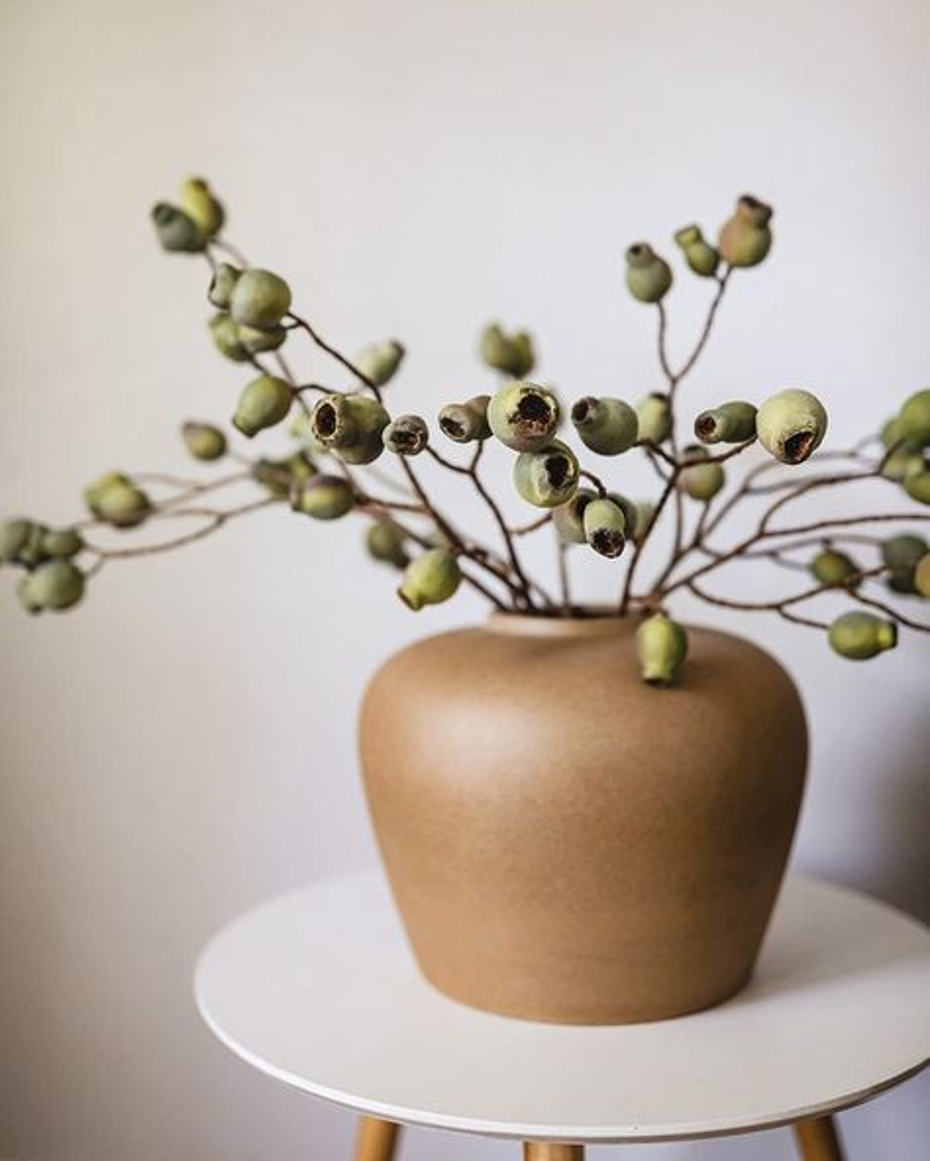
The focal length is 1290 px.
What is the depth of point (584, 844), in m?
0.680
